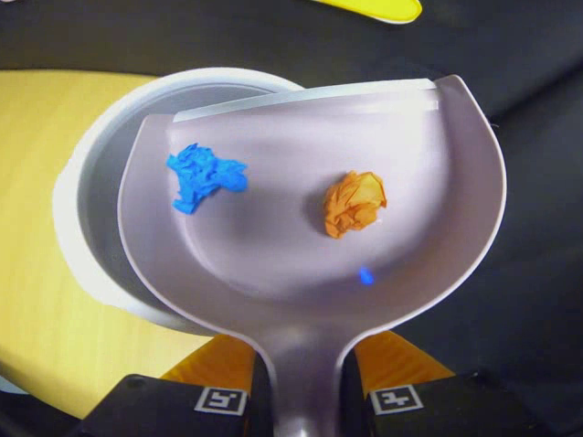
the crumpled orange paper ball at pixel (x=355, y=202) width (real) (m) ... 0.04
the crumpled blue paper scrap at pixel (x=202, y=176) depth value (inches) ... 7
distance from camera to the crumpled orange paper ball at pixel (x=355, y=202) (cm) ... 15
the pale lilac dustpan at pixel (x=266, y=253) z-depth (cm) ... 16
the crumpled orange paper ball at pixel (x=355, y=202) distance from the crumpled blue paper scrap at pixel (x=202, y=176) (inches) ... 4
